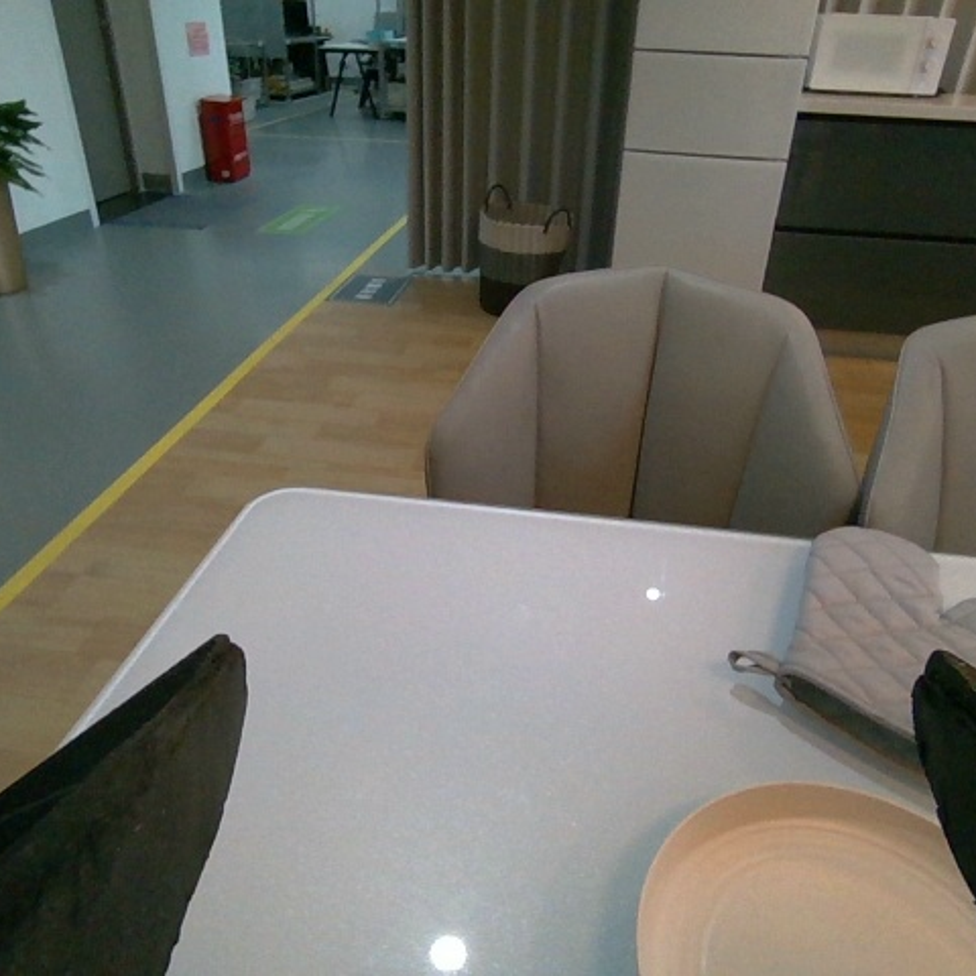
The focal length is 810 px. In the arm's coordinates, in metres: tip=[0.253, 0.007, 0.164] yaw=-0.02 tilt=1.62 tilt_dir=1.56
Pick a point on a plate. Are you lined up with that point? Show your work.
Plate: pixel (783, 879)
Where the gripper would land if lowered vertically: below the picture
Error right in the picture ≈ 0.160 m
Error up in the picture ≈ 0.223 m
Picture right, in the arm's axes = (cos(yaw), sin(yaw)) = (cos(-0.02), sin(-0.02)) = (1.000, -0.020)
Picture up, in the arm's axes = (-sin(yaw), cos(yaw)) = (0.020, 1.000)
Move = error right * picture right + error up * picture up = 0.160 * (1.000, -0.020) + 0.223 * (0.020, 1.000) = (0.164, 0.220) m
Goal = tip + move = (0.253, 0.007) + (0.164, 0.220) = (0.417, 0.227) m
Distance to move = sqrt(0.164^2 + 0.220^2) = 0.274 m
Lined up (within 0.02 m)? 0.274 >= 0.02, so no
